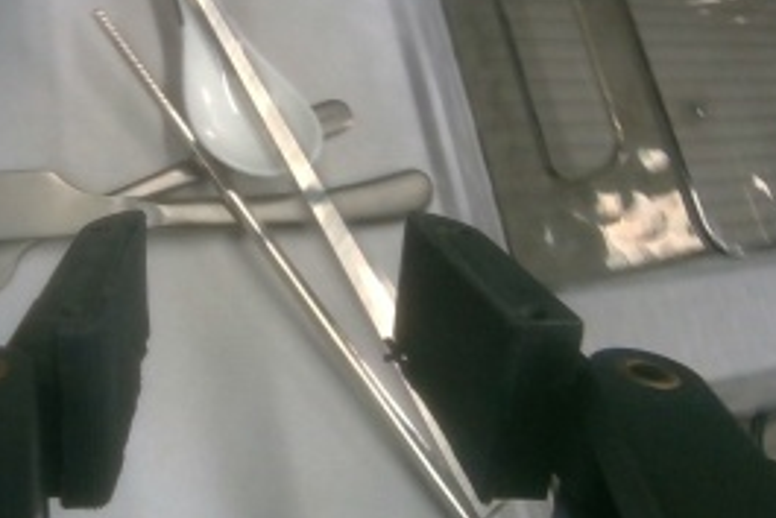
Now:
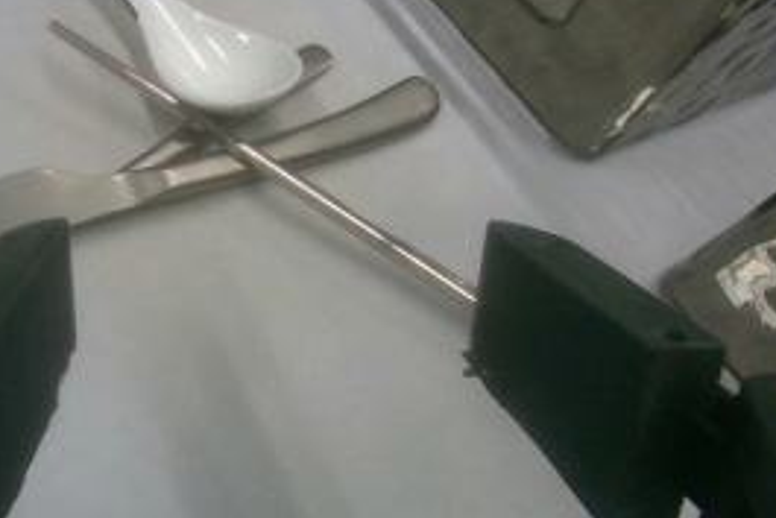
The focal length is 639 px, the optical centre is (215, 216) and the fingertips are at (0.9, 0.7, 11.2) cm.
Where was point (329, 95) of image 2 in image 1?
[336, 159]
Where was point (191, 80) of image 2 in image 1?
[213, 118]
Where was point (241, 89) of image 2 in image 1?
[252, 153]
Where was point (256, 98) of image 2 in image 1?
[259, 170]
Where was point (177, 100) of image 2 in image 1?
[193, 137]
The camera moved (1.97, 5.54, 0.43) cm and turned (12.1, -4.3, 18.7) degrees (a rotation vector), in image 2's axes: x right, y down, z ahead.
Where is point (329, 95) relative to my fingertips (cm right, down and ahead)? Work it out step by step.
In image 1: (336, 159)
Lens distortion: small
With the camera's turn undone = (336, 159) rotated by (-12.1, 4.3, -18.7) degrees = (382, 248)
Disparity in y = 248 - 95 = 153 px
Pixels from centre = 248 - 216 = 32 px
Depth = (focal length × move down - pixels from centre × move ahead) / disparity = (639 × 5.54 - 32 × 0.43) / 153 = (3540.06 - 13.76) / 153 = 3526.3 / 153 = 23.0 cm
Right of the camera = (x - centre x) × depth / focal length = (329 - 215) × 23.0 / 639 = 4.1 cm
Down from the camera = (y - centre y) × depth / focal length = (95 - 216) × 23.0 / 639 = -4.4 cm
Offset = (right, down, depth) - fingertips = (4.1, -4.4, 23.0) - (0.9, 0.7, 11.2) = (3.2, -5.1, 11.8) cm
If I closed now, would that point be between the fingertips? no
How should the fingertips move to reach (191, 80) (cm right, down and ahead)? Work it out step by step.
In image 1: (213, 118)
Lens distortion: small
With the camera's turn undone = (213, 118) rotated by (-12.1, 4.3, -18.7) degrees = (251, 249)
Disparity in y = 249 - 80 = 169 px
Pixels from centre = 249 - 216 = 33 px
Depth = (focal length × move down - pixels from centre × move ahead) / disparity = (639 × 5.54 - 33 × 0.43) / 169 = (3540.06 - 14.19) / 169 = 3525.87 / 169 = 20.9 cm
Right of the camera = (x - centre x) × depth / focal length = (191 - 215) × 20.9 / 639 = -0.8 cm
Down from the camera = (y - centre y) × depth / focal length = (80 - 216) × 20.9 / 639 = -4.4 cm
Offset = (right, down, depth) - fingertips = (-0.8, -4.4, 20.9) - (0.9, 0.7, 11.2) = (-1.7, -5.1, 9.7) cm
If I closed now, would that point be between the fingertips? no
